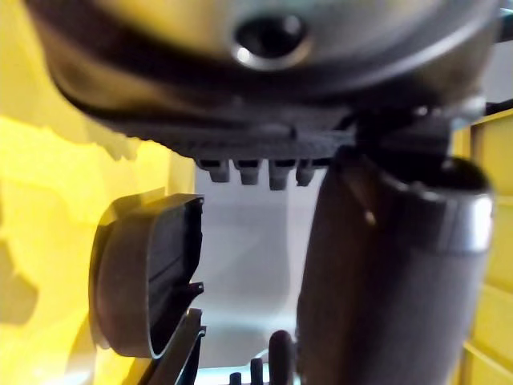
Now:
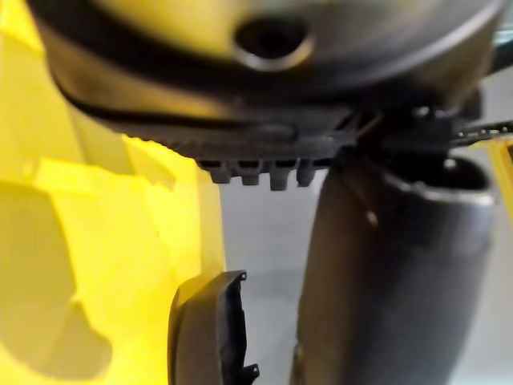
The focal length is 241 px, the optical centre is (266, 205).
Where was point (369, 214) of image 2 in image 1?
on the gripper
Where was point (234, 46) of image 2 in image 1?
moved
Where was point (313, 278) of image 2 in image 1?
on the gripper
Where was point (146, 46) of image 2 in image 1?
on the gripper
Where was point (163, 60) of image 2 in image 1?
on the gripper
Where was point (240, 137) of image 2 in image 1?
on the gripper
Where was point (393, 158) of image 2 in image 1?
on the gripper
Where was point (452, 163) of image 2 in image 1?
on the gripper
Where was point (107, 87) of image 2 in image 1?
on the gripper
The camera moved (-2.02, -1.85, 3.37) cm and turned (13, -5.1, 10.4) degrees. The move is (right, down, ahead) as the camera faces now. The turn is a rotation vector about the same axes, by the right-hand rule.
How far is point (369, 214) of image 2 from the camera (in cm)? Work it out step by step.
Same point in image 1: it moves with the camera, so can't triangulate
Estimated depth ~ 5.2 cm
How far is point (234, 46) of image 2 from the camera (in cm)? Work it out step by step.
Same point in image 1: it moved, so can't triangulate
Estimated depth ~ 4.2 cm
